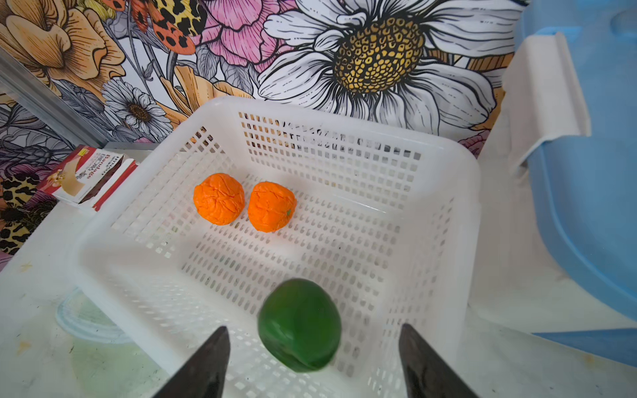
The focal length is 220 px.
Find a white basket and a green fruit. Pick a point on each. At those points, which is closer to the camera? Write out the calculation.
White basket: at (379, 235), depth ≈ 29.5 cm
Green fruit: at (299, 318), depth ≈ 18.1 cm
Comparison: 18.1 < 29.5
Answer: green fruit
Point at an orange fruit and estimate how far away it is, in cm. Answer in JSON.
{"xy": [220, 196], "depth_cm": 29.5}
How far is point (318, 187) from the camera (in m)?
0.343
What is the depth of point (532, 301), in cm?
14.8
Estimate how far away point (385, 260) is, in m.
0.277
